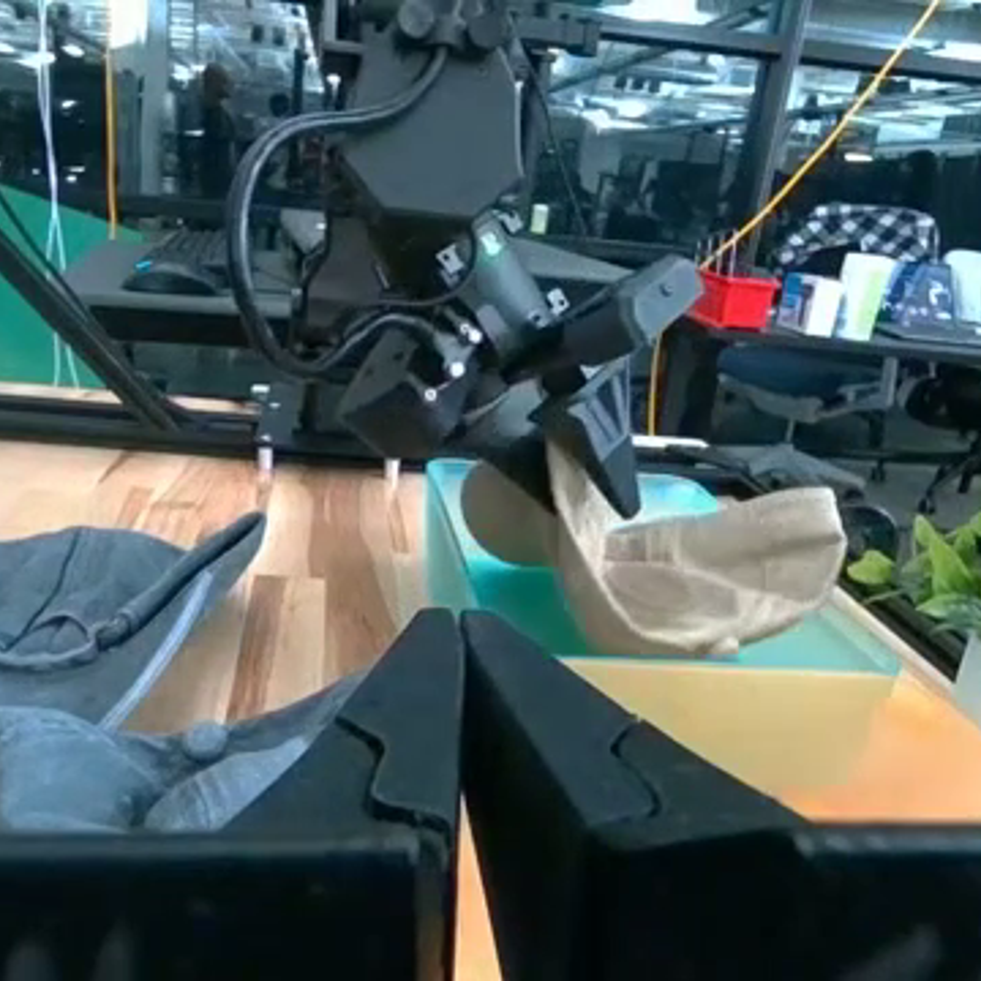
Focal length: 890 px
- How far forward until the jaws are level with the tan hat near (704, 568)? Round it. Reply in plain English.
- Ignoring sideways offset, the tan hat near (704, 568) is ahead of the fingertips along the gripper's axis by 25cm.
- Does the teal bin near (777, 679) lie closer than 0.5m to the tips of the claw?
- Yes.
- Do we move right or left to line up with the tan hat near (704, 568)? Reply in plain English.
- To center on the tan hat near (704, 568), the arm must translate right.
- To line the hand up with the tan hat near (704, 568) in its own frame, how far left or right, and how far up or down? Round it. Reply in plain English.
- To center the tan hat near (704, 568) on the tool axis, the gripper moves 13cm to the right and 11cm down.
